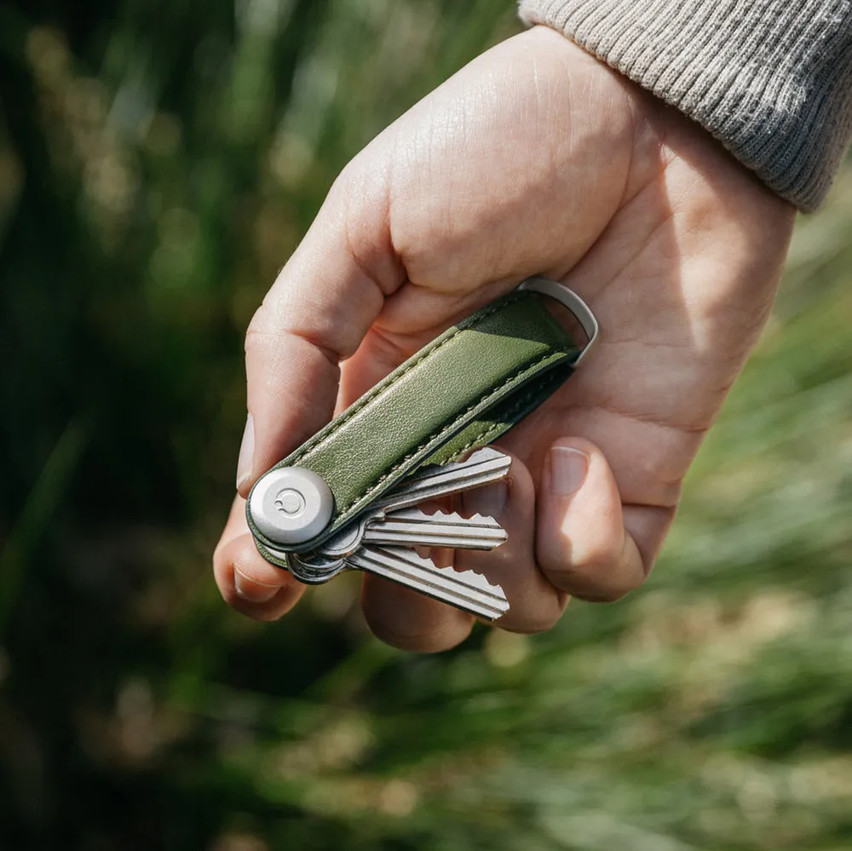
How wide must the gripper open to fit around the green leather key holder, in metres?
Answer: The span of the green leather key holder from edge to edge is 0.021 meters.
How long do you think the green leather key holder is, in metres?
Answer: Taking its longest dimension, the green leather key holder measures about 0.082 meters.
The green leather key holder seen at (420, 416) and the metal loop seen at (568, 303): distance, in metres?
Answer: A string stretched from the green leather key holder seen at (420, 416) to the metal loop seen at (568, 303) would measure 0.057 meters.
